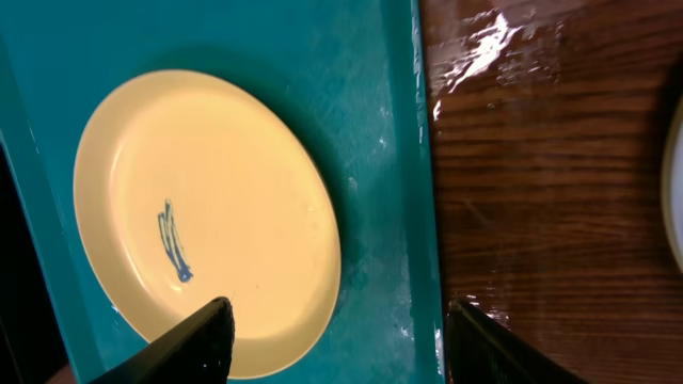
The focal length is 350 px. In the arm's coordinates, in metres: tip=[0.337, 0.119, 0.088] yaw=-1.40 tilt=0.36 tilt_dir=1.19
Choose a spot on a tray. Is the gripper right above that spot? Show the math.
Tray: pixel (372, 139)
Spot straight below the gripper: (393, 218)
Gap right in the picture ~ -0.012 m
Gap up in the picture ~ 0.040 m
Picture right, in the arm's axes = (cos(yaw), sin(yaw)) = (cos(-1.40), sin(-1.40)) = (0.170, -0.985)
Picture up, in the arm's axes = (-sin(yaw), cos(yaw)) = (0.985, 0.170)
Move = gap right * picture right + gap up * picture up = -0.012 * (0.170, -0.985) + 0.040 * (0.985, 0.170) = (0.037, 0.019) m
New position = tip + move = (0.337, 0.119) + (0.037, 0.019) = (0.374, 0.138) m
Distance to move = sqrt(0.037**2 + 0.019**2) = 0.042 m
Lined up (within 0.02 m)? 0.042 >= 0.02, so no
